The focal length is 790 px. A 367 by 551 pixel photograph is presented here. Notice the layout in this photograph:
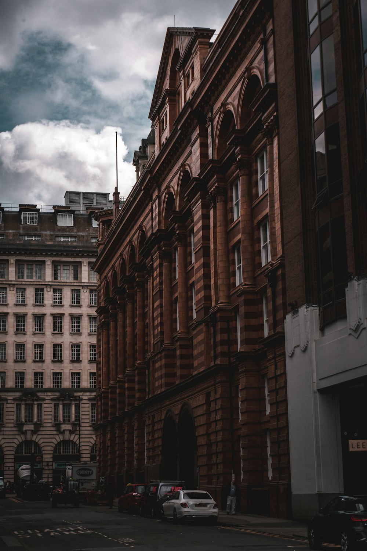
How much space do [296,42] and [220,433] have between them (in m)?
20.7

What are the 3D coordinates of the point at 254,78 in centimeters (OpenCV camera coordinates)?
(385, -1076, 4322)

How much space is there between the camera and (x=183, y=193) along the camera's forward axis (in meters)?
54.9

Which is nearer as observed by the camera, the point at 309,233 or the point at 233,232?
the point at 309,233

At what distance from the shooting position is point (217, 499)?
42.6 m

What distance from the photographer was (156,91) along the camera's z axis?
63812mm

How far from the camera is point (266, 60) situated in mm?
40625

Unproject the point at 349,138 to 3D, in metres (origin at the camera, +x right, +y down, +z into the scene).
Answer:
(6.65, -5.49, 31.72)

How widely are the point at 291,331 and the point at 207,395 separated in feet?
38.8

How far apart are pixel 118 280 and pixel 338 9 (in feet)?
156

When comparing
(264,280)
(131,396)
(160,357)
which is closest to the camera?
(264,280)

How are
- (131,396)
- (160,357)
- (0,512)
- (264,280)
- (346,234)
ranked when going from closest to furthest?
(346,234) → (264,280) → (0,512) → (160,357) → (131,396)

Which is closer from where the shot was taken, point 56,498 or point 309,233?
point 309,233

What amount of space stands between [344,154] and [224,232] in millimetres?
14717

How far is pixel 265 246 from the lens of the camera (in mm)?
41219

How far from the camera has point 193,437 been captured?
49.8m

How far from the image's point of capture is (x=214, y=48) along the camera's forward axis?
157ft

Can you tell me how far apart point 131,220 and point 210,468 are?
30734 mm

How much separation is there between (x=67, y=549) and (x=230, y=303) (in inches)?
915

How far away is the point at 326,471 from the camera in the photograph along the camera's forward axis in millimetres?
32531

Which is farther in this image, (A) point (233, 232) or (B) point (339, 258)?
(A) point (233, 232)

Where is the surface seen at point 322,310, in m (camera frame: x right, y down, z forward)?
(5.87, 1.48, 33.56)

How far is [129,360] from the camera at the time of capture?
228ft
